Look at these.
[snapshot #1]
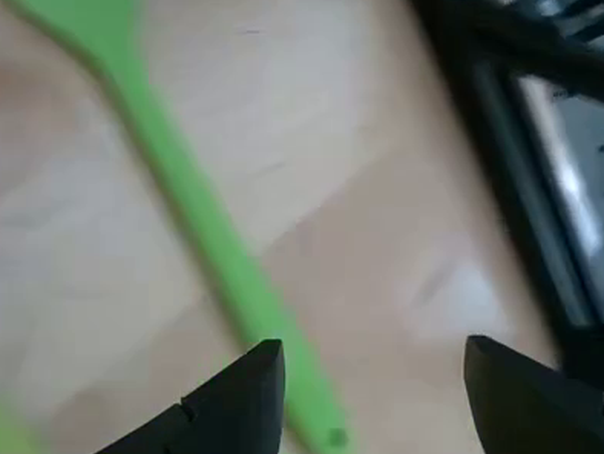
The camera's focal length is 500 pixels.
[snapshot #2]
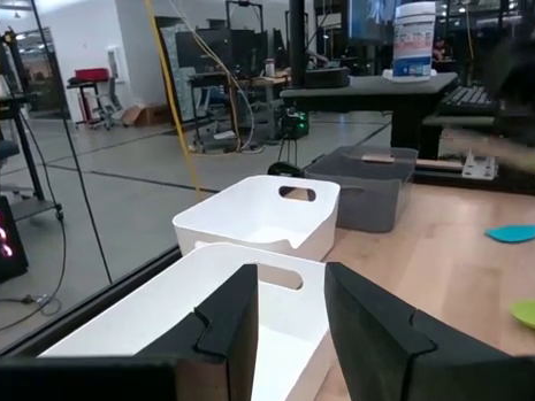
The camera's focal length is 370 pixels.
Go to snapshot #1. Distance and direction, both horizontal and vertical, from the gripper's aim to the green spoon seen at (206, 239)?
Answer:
Left: 0.044 m and up: 0.014 m.
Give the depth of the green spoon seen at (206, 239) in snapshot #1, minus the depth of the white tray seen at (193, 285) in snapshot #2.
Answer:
-0.189 m.
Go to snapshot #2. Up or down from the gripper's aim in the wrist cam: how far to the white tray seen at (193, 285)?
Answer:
Down: 0.121 m.
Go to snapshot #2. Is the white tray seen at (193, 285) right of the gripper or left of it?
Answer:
Left.
